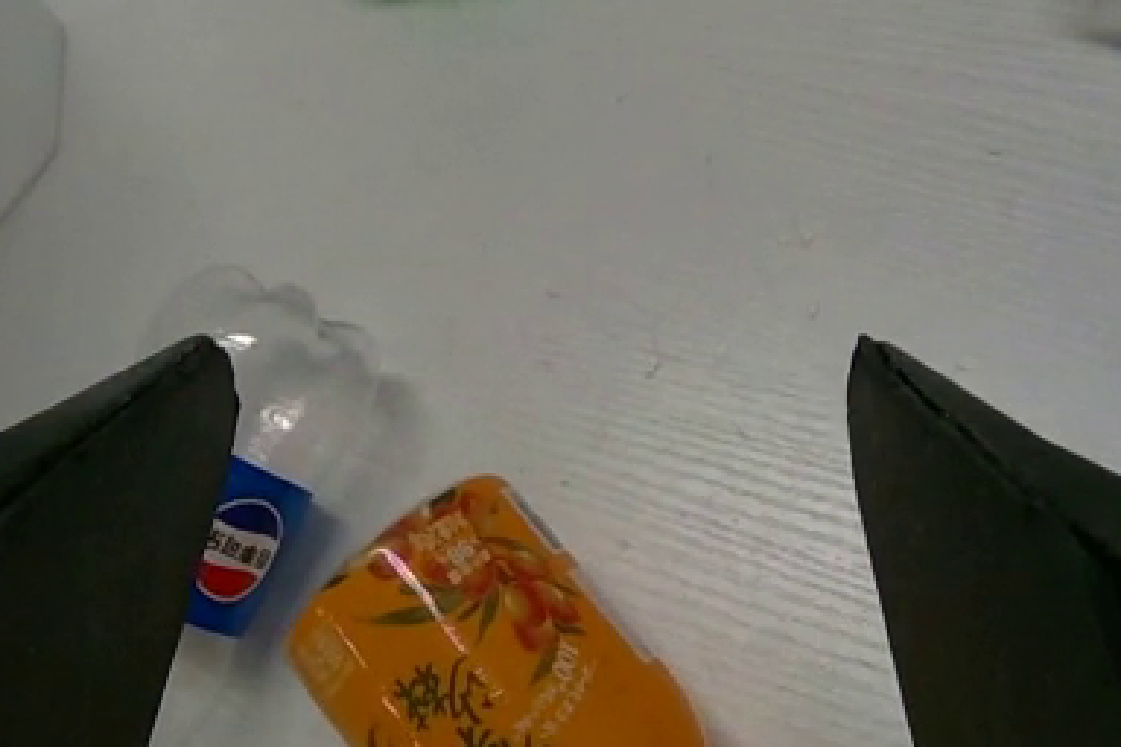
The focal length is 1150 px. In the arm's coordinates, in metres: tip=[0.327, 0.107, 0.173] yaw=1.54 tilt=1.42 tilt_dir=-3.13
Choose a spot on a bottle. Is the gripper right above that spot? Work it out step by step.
Bottle: at (524, 733)
Where the gripper would land: (746, 622)
Gap right in the picture ≈ -0.034 m
Gap up in the picture ≈ -0.032 m
Picture right, in the arm's axes = (cos(yaw), sin(yaw)) = (cos(1.54), sin(1.54)) = (0.031, 1.000)
Picture up, in the arm's axes = (-sin(yaw), cos(yaw)) = (-1.000, 0.031)
Move = gap right × picture right + gap up × picture up = -0.034 × (0.031, 1.000) + (-0.032) × (-1.000, 0.031) = (0.031, -0.035) m
New position = tip + move = (0.327, 0.107) + (0.031, -0.035) = (0.358, 0.072) m
Length of the move = √(0.031² + (-0.035)²) = 0.047 m
Lined up (within 0.02 m)? 0.047 ≥ 0.02, so no
